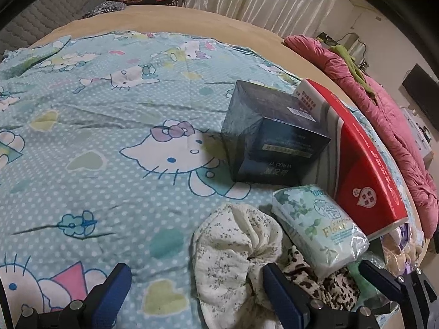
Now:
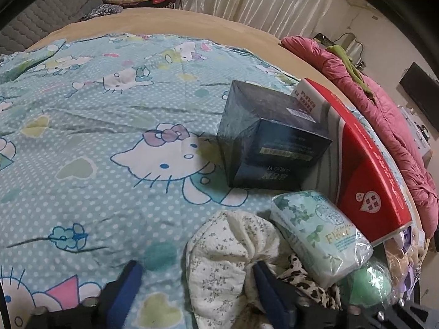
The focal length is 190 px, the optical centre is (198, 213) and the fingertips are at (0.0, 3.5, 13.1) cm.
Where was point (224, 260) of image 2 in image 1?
[229, 249]
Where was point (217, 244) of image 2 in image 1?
[221, 233]
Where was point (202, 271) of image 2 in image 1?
[207, 259]
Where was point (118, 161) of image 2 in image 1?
[127, 154]
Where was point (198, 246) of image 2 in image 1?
[204, 235]
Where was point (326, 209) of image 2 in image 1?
[324, 204]
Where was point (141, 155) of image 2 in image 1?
[149, 149]
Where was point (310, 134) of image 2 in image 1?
[310, 133]
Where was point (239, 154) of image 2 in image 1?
[243, 150]
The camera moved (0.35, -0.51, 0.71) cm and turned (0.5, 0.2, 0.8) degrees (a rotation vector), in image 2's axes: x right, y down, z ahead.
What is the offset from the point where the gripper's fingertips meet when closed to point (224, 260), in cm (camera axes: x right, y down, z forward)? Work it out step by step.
In image 1: (229, 249)
Lens distortion: too large to triangulate
Depth by eye ≈ 11.2 cm
Right of the camera = (x - centre x) * depth / focal length = (224 - 198) * 11.2 / 190 = 1.5 cm
Down from the camera = (y - centre y) * depth / focal length = (260 - 213) * 11.2 / 190 = 2.8 cm
From the fingertips = (right, down, depth) - fingertips = (1.5, 2.8, 11.2) - (0.0, 3.5, 13.1) = (1.5, -0.7, -1.9) cm
Between the fingers? maybe
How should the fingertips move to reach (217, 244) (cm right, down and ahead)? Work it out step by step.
In image 1: (221, 233)
Lens distortion: small
Without the rotation = (221, 233) rotated by (-0.5, -0.2, -0.8) degrees = (221, 234)
Disparity in y = 234 - 244 = -10 px
Pixels from centre = 234 - 213 = 21 px
Depth = (focal length * move down - pixels from centre * move ahead) / disparity = (190 * (-0.51) - 21 * 0.71) / (-10) = (-96.9 - 14.91) / (-10) = -111.81 / (-10) = 11.2 cm
Right of the camera = (x - centre x) * depth / focal length = (217 - 198) * 11.2 / 190 = 1.1 cm
Down from the camera = (y - centre y) * depth / focal length = (244 - 213) * 11.2 / 190 = 1.8 cm
From the fingertips = (right, down, depth) - fingertips = (1.1, 1.8, 11.2) - (0.0, 3.5, 13.1) = (1.1, -1.7, -1.9) cm
Between the fingers? no
